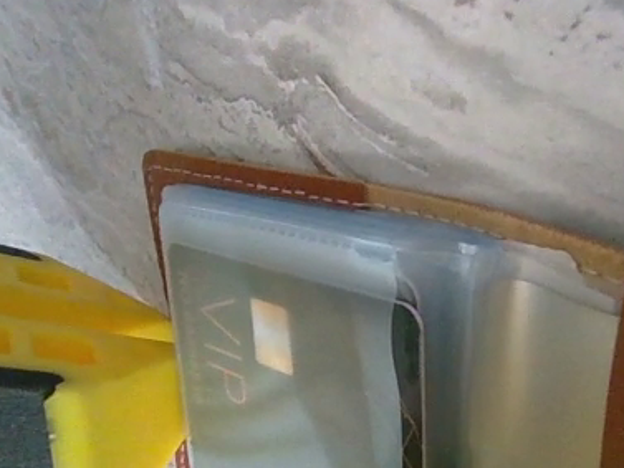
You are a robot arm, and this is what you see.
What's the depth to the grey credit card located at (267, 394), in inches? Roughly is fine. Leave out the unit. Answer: 4
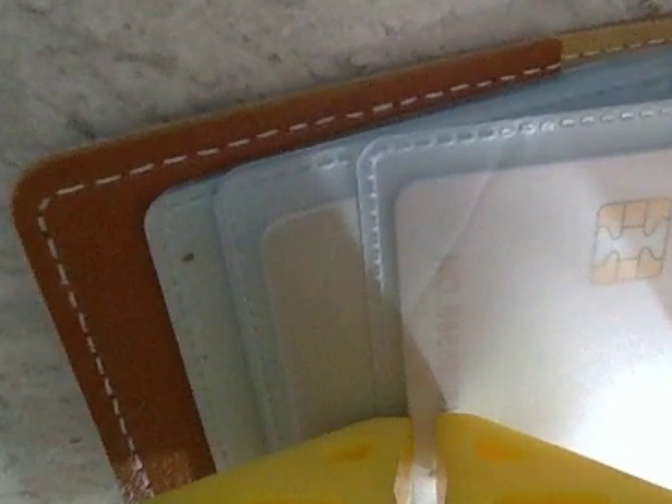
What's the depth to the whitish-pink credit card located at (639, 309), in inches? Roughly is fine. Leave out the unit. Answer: 3
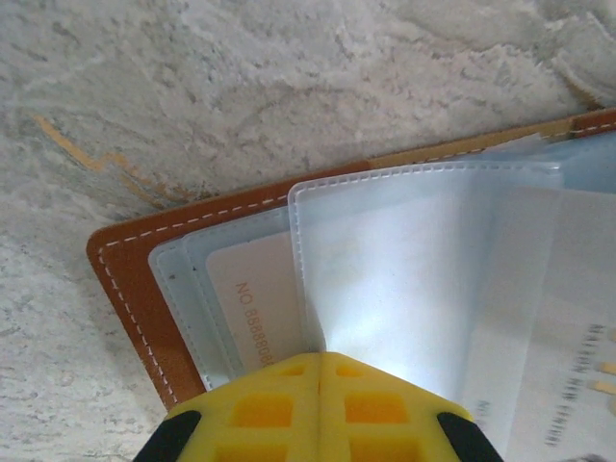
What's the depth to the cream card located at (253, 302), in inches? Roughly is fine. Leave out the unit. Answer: 3
